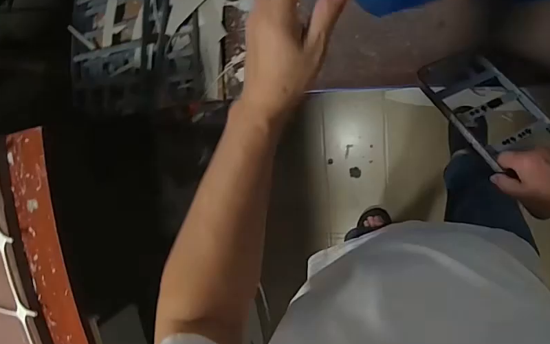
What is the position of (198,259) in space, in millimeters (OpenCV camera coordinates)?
(-66, 70, 342)

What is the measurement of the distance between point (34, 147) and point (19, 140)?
0.04 metres

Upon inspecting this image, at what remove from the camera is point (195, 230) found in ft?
1.16

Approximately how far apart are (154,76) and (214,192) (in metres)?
0.66

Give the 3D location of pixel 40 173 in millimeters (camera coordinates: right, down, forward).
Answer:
(-362, -4, 571)

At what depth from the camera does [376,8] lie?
2.064 feet

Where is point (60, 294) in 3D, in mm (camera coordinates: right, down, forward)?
(-361, 183, 606)

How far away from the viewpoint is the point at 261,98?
350 mm

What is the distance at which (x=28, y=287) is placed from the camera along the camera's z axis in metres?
0.62

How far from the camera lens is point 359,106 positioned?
53.43 inches

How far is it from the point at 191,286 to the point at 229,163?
0.351 feet

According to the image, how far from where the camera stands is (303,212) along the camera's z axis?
57.40 inches

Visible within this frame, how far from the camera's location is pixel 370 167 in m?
1.37

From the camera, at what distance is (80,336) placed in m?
0.61

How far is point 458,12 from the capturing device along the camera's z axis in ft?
2.34
